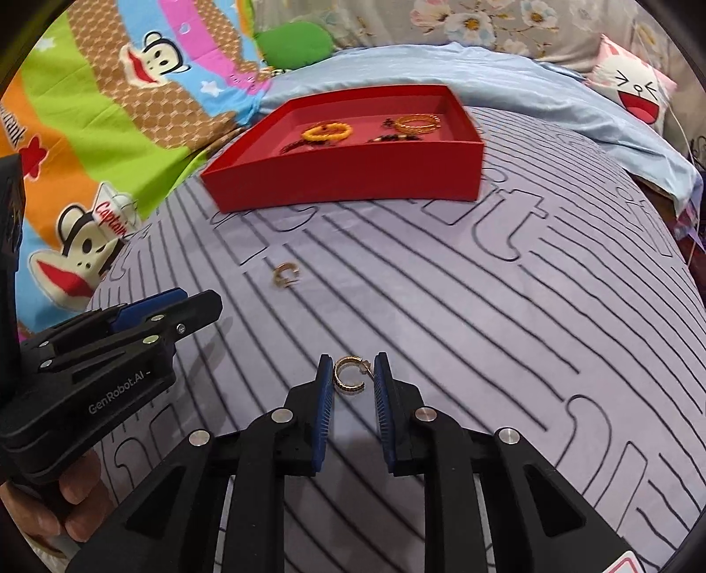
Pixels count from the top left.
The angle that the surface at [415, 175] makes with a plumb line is 2°.
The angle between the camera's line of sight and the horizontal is 52°.
